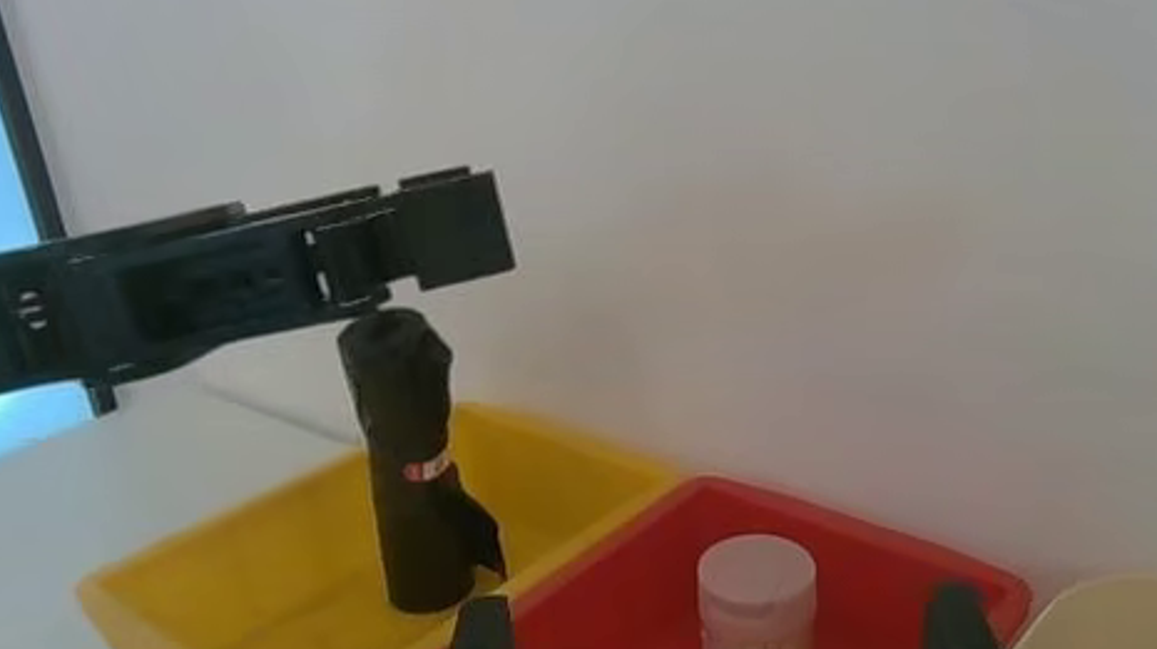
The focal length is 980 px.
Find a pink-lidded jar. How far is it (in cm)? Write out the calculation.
Position in the image: (755, 578)
Endpoints: (702, 640), (812, 640)
Apparent size = 812 - 702 = 110 px
Actual size ≈ 4.5 cm
Depth = focal length × actual size / apparent size = 980 × 4.5 / 110 = 40.1 cm
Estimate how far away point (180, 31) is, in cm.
65.1
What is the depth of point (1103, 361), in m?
0.392
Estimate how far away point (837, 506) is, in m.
0.492
